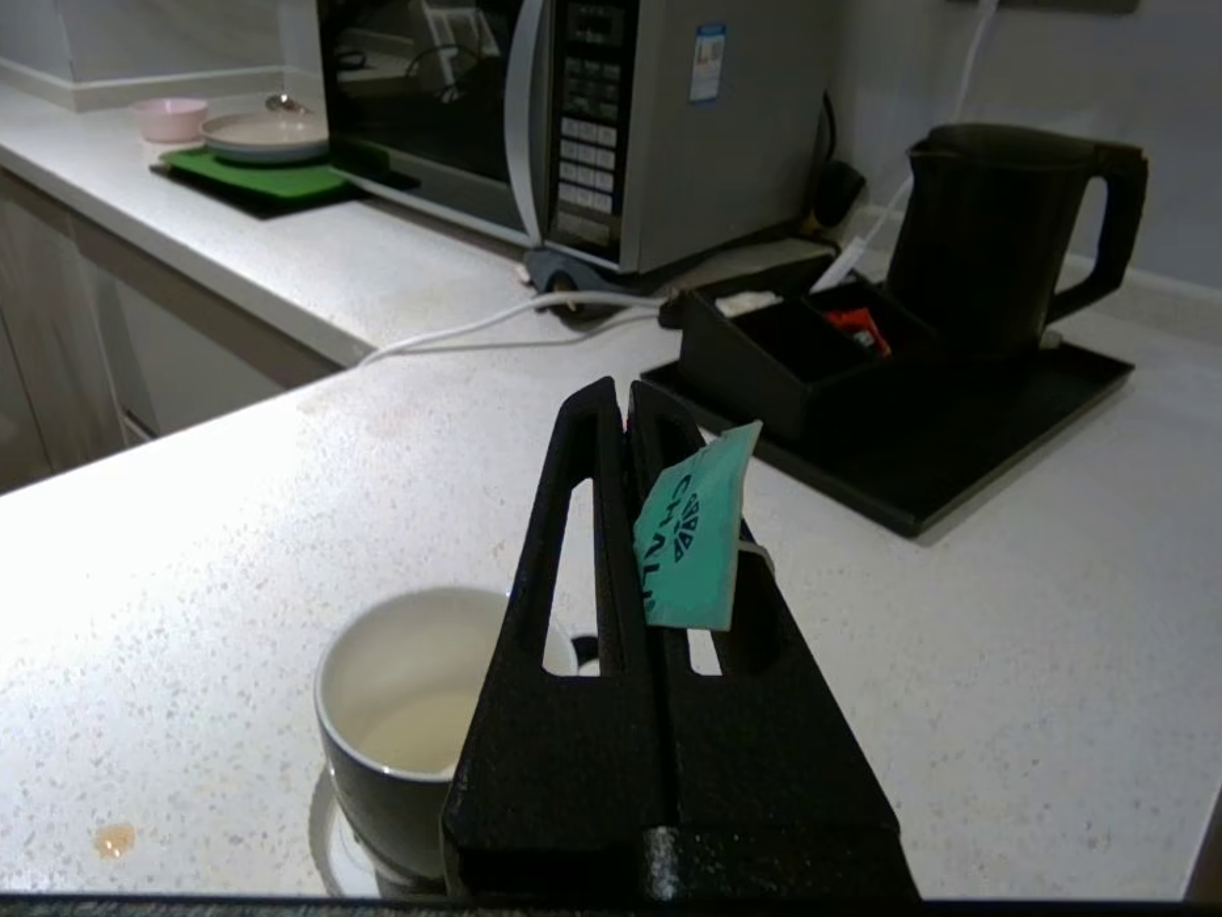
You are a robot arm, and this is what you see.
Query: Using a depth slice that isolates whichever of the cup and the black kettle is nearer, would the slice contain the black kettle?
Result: no
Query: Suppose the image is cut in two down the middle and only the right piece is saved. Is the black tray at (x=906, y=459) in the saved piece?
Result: yes
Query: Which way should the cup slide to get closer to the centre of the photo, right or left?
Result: right
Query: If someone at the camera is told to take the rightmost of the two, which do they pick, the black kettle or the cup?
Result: the black kettle
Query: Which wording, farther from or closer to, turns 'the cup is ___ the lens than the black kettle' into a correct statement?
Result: closer to
